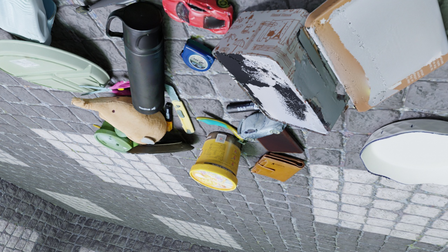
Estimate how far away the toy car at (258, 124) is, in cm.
65.2
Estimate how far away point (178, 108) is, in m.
0.737
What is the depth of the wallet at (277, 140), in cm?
73.0
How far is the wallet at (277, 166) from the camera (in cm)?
84.6
